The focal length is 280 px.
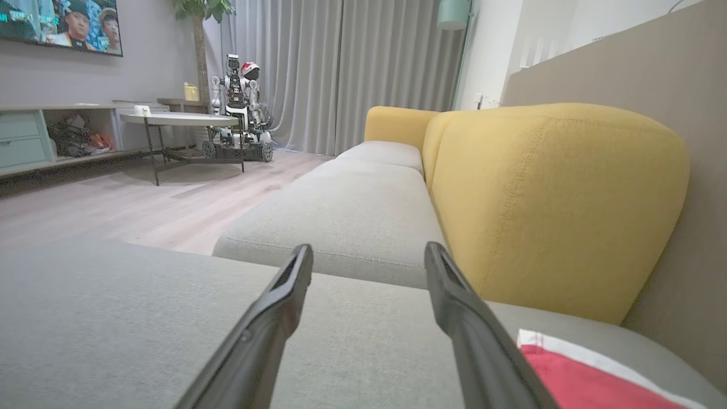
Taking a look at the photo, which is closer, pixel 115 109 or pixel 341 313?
pixel 341 313

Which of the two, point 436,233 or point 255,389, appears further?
point 436,233

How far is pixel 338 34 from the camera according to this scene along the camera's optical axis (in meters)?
3.30

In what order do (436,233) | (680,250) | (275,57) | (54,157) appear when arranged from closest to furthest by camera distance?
1. (680,250)
2. (436,233)
3. (54,157)
4. (275,57)

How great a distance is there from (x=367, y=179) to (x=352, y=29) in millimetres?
3060

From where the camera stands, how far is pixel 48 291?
348 mm

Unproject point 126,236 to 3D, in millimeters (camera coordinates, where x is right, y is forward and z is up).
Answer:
(-1092, 1262, -41)

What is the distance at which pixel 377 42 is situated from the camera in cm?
328.0

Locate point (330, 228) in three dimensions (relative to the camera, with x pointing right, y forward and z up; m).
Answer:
(-0.081, 0.677, -0.002)

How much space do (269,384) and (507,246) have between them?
1.732 feet

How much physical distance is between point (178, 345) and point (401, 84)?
3.68 m

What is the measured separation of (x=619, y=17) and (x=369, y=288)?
1.50m

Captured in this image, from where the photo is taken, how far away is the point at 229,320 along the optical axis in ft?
1.08

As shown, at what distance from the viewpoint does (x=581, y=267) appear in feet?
1.61

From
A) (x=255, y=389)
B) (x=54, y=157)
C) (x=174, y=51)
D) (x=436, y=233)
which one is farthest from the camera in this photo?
(x=174, y=51)

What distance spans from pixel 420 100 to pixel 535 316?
3.46 metres

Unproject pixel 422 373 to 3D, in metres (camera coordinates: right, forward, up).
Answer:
(0.060, 0.287, -0.150)

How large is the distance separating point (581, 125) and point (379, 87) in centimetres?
339.3

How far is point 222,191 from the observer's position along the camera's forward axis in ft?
6.44

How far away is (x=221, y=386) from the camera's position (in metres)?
0.06

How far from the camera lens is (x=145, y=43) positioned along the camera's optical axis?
244.5 cm

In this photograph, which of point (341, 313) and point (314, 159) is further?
point (314, 159)

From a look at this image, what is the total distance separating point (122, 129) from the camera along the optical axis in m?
2.13
